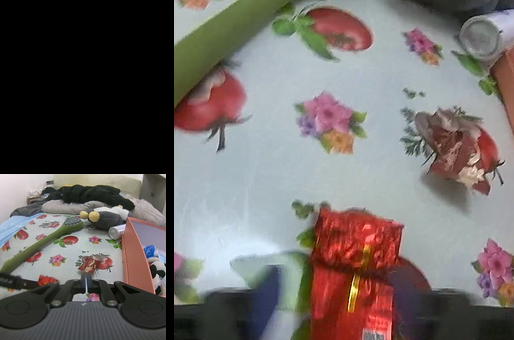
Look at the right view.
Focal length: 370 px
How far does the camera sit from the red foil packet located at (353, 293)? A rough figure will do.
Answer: 19 cm.
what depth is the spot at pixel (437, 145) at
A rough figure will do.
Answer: 32 cm.
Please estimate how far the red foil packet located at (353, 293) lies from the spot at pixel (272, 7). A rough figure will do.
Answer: 25 cm.
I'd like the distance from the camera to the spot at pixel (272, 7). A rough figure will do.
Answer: 30 cm.
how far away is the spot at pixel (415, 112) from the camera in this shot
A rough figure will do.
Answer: 33 cm.
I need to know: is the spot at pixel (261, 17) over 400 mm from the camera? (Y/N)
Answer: N.
